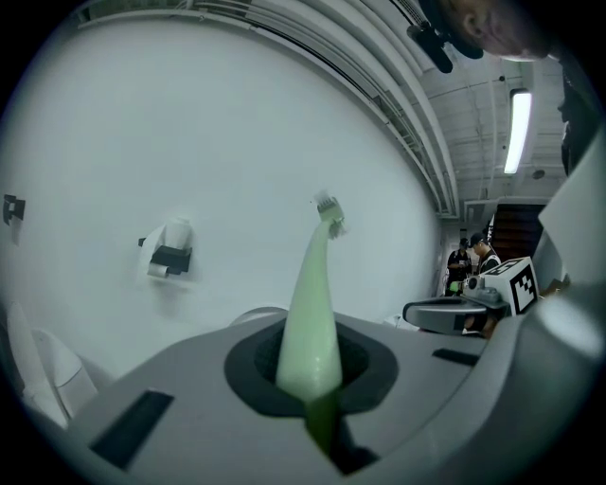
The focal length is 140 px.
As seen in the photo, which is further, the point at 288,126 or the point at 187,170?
the point at 288,126

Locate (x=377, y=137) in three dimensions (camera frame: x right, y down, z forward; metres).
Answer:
(0.673, -0.960, 1.056)

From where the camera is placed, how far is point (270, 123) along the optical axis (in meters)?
0.559

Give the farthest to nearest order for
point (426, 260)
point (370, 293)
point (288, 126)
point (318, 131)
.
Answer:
point (426, 260), point (370, 293), point (318, 131), point (288, 126)

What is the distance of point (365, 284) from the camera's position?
0.976 metres

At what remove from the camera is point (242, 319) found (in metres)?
0.406

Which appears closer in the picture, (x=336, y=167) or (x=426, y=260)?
(x=336, y=167)

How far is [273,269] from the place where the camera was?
2.007 ft

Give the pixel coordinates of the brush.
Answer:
(313,294)

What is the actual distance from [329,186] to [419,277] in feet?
6.909

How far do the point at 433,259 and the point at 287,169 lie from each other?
10.540 ft

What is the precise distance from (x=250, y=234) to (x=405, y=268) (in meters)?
1.648

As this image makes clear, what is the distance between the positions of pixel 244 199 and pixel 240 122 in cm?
36.1

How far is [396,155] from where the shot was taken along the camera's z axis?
126.2 cm

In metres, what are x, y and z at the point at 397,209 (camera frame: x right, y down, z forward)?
(0.906, -0.313, 1.230)

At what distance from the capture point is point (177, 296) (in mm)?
413

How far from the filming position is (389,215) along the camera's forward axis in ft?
3.737

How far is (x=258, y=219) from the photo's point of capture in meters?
0.570
